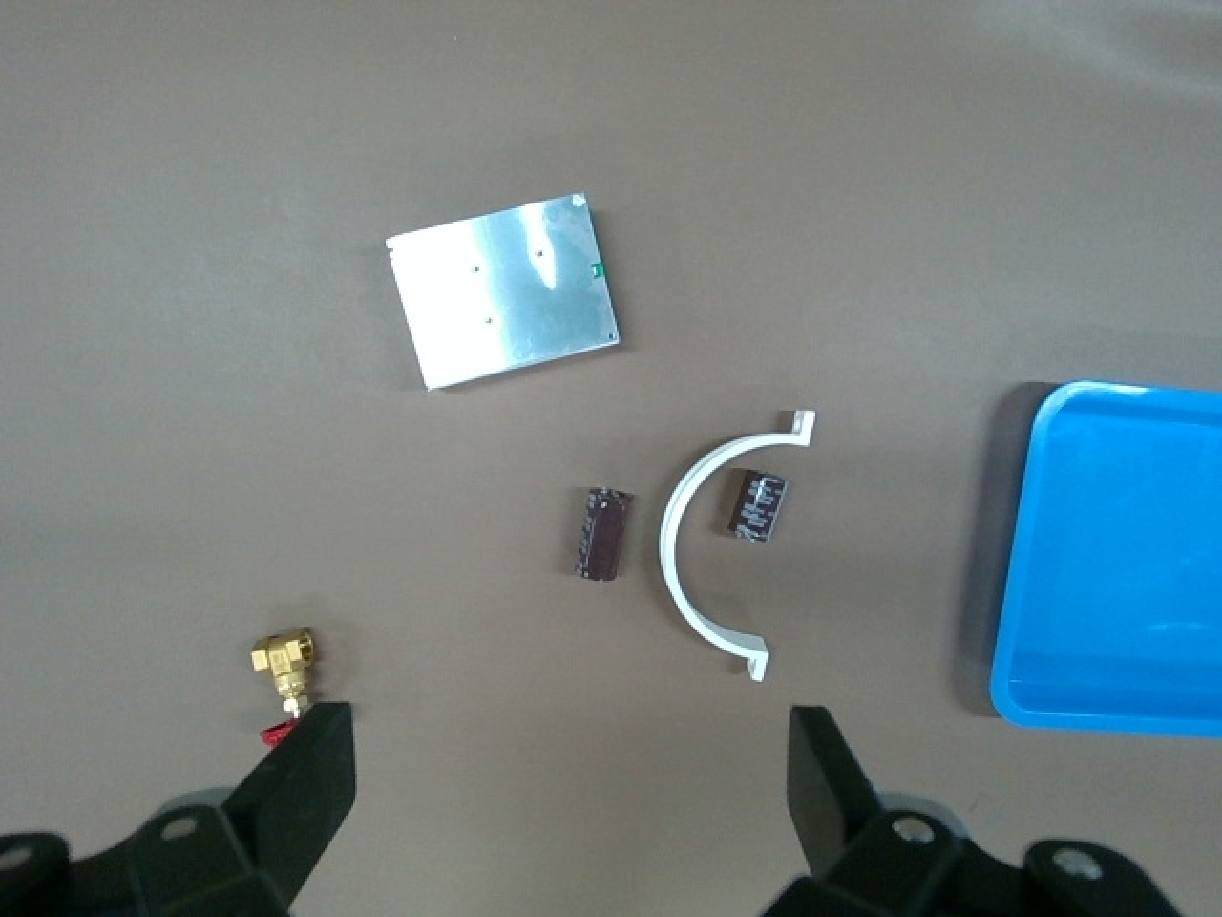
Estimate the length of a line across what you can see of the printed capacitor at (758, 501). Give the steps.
True span: about 4.7 cm
Edge pixels: (747, 538), (767, 474)
Span in the image = sqrt((767 - 747)^2 + (538 - 474)^2) = 67 px
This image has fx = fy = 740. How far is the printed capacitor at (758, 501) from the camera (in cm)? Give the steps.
Distance = focal length * true span / span in the image = 740 * 4.7 / 67 = 51.9 cm
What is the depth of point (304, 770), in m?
0.128
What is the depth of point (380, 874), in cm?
55.9
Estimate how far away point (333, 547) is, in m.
0.525
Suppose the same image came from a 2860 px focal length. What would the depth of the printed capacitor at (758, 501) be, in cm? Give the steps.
Distance = focal length * true span / span in the image = 2860 * 4.7 / 67 = 200.6 cm
